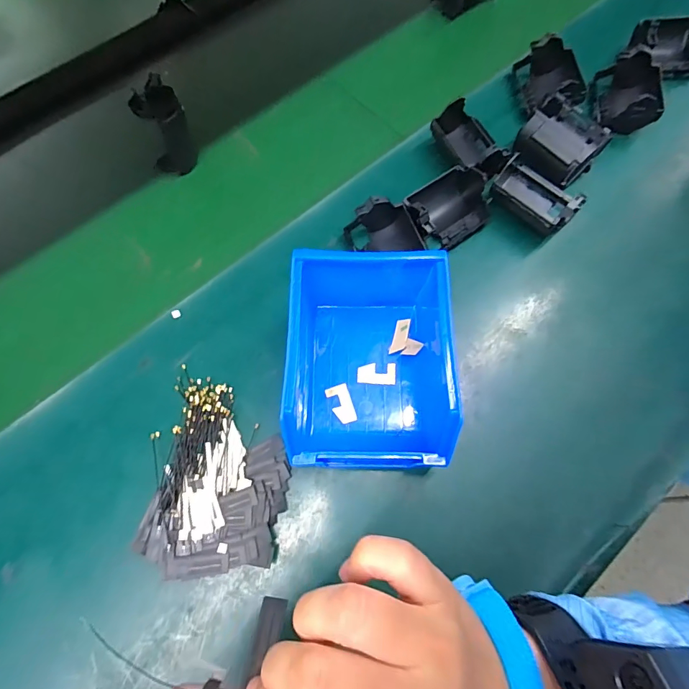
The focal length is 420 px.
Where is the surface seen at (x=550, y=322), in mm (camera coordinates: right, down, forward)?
(174, -19, 353)

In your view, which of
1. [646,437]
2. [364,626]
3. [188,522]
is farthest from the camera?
[646,437]

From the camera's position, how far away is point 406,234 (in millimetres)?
369

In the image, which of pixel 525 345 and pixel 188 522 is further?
pixel 525 345

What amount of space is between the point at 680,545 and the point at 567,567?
101.9cm

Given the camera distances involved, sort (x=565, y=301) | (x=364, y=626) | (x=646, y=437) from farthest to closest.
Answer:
(x=565, y=301), (x=646, y=437), (x=364, y=626)

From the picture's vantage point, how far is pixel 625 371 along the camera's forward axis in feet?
1.11

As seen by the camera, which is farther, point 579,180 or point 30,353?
point 579,180

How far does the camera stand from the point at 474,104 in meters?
0.44

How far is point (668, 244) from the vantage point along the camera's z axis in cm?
37.7

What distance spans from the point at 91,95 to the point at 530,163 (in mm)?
469

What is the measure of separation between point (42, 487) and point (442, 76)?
553mm

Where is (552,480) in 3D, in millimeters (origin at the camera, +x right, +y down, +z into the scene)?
(157, 103, 315)

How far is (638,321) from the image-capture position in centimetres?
34.9

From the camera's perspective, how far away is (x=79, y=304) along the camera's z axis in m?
0.36

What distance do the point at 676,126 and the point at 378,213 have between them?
1.066 ft

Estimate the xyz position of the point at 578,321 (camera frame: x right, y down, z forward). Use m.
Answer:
(0.197, -0.019, 0.352)

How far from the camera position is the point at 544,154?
0.38 meters

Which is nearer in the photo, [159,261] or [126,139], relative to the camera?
[159,261]

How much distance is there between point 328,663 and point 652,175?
477 millimetres

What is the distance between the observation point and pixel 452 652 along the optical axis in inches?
5.78

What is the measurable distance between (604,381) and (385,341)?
0.18 metres

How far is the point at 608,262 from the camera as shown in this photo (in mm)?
369
